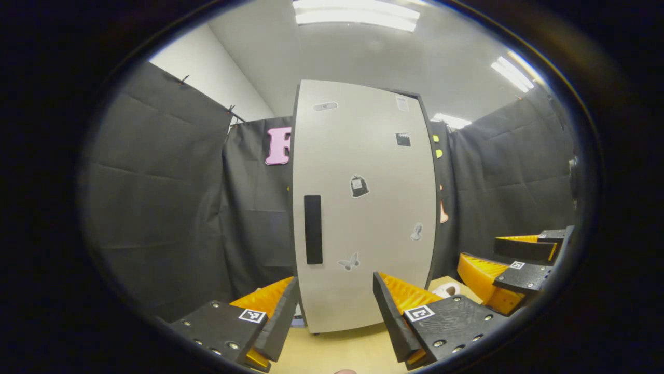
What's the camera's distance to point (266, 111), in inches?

94

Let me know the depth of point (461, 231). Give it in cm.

89

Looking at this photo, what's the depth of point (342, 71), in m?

1.69

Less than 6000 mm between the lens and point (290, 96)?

yes

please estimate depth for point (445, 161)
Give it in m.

1.08

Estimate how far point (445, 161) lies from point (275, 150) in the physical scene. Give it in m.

1.34

